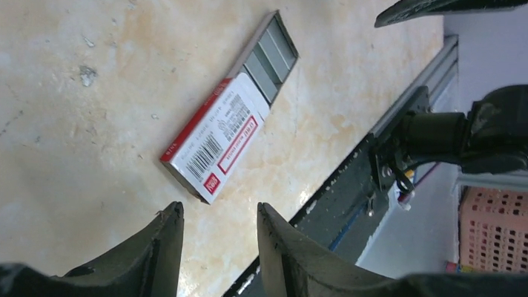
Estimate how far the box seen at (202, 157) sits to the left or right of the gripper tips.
1.0 cm left
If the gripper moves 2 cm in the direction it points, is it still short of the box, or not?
yes
